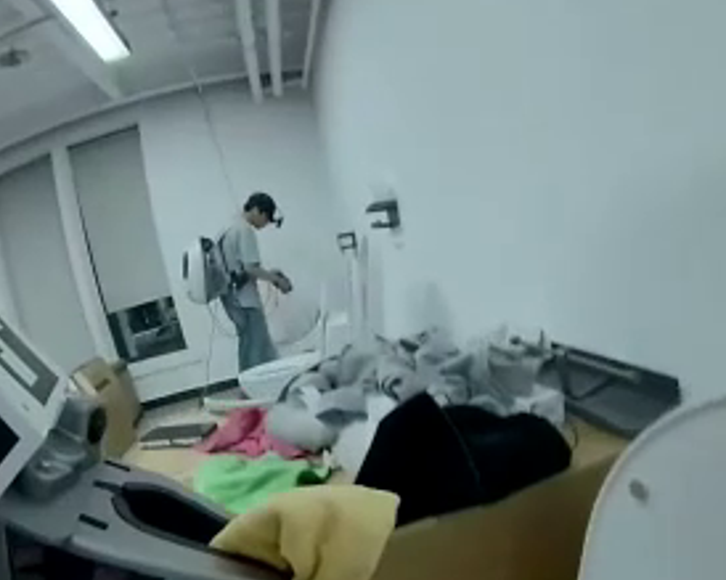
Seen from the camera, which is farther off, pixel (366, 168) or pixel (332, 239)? pixel (332, 239)
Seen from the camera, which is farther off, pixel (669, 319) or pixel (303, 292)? pixel (303, 292)
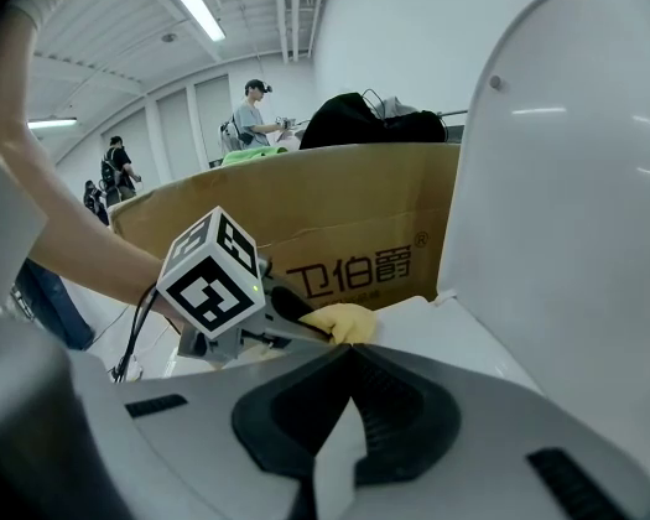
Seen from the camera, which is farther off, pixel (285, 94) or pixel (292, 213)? pixel (285, 94)
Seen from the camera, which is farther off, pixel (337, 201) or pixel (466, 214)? pixel (337, 201)
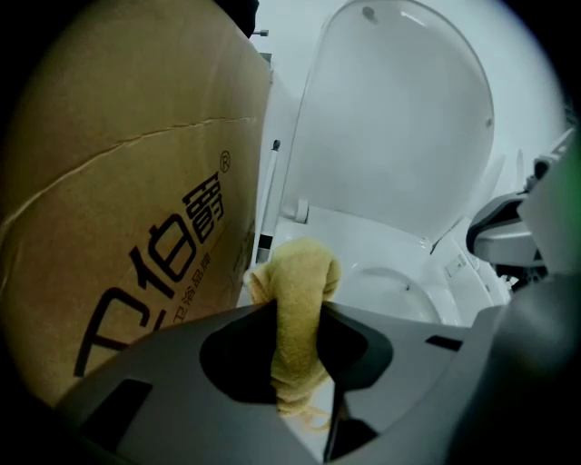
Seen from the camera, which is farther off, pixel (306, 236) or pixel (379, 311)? pixel (379, 311)
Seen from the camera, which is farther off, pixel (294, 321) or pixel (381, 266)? pixel (381, 266)
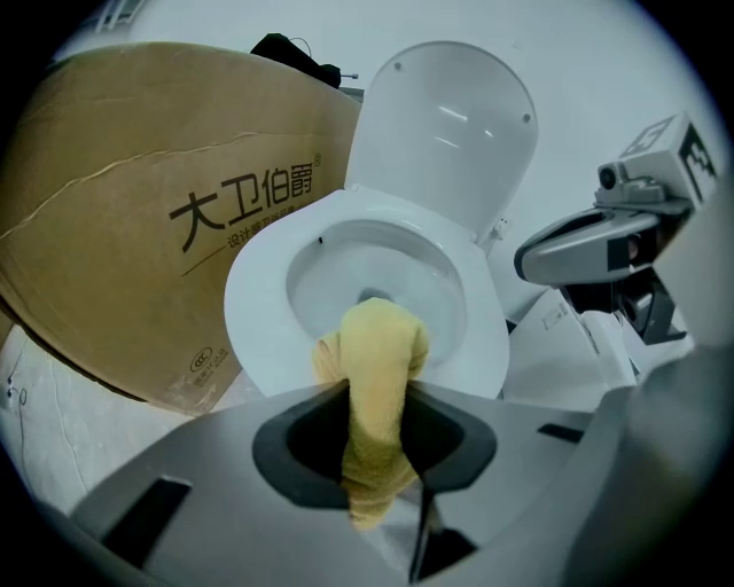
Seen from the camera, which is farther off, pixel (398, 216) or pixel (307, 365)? pixel (398, 216)
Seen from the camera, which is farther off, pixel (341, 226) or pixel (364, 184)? pixel (364, 184)
